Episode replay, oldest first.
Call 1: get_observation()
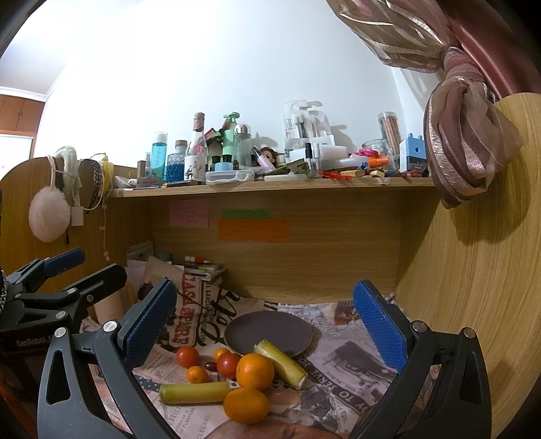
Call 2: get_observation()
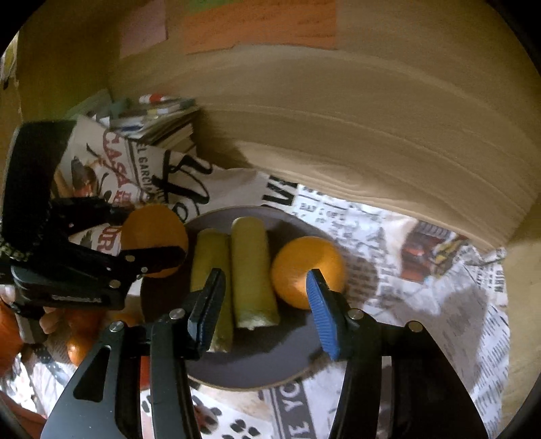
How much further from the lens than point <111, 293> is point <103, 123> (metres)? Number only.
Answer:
0.110
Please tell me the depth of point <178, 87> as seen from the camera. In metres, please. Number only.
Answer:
0.250
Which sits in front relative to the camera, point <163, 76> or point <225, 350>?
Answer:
point <225, 350>
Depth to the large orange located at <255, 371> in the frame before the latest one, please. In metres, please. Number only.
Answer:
0.251
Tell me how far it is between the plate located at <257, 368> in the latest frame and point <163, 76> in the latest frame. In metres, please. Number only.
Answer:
0.396
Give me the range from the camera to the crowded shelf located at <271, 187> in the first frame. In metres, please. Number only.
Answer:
0.339
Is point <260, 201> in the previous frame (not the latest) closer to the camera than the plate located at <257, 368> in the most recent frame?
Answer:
no
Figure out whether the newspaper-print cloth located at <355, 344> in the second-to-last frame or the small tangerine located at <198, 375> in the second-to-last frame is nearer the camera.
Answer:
small tangerine
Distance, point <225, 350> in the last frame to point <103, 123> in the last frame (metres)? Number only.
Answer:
0.312
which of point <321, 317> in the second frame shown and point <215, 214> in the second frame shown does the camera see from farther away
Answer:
point <215, 214> in the second frame shown
